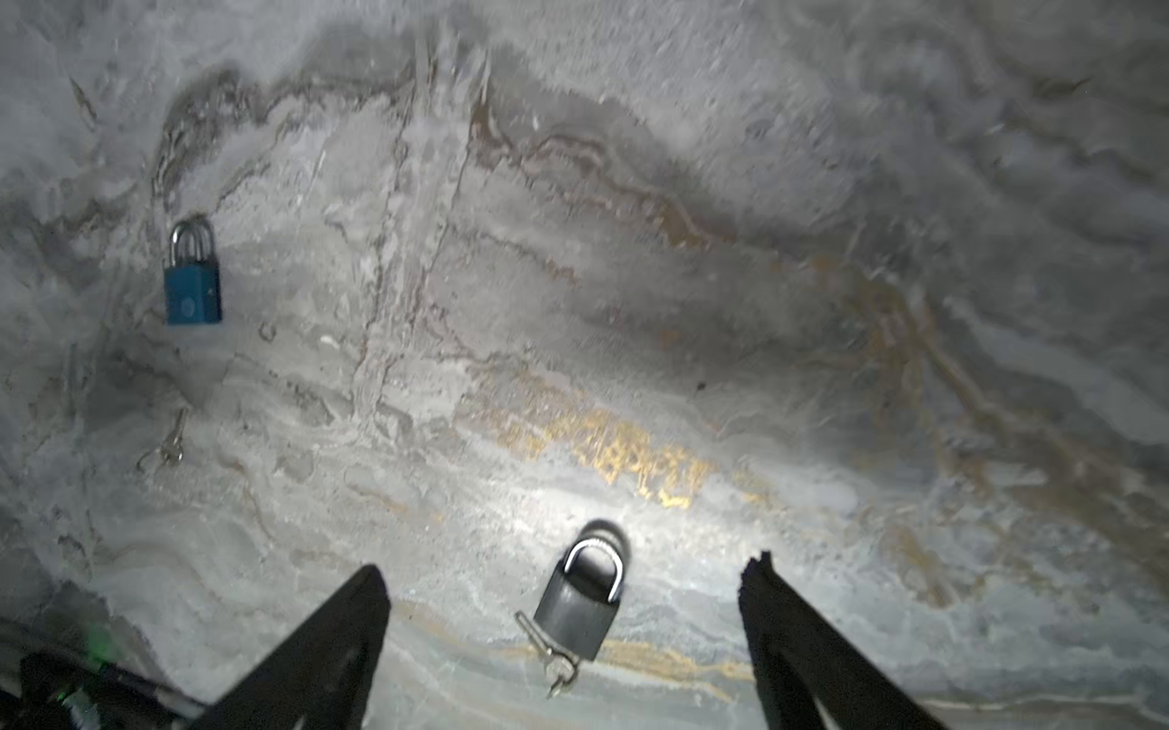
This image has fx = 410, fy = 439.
How much does the dark blue padlock measure along its longest side (cm)? Roughly is fine. Spell it out.
six centimetres
How wide does the hand have to open to take the dark blue padlock (cm)? Roughly is fine. Spell it out.
three centimetres
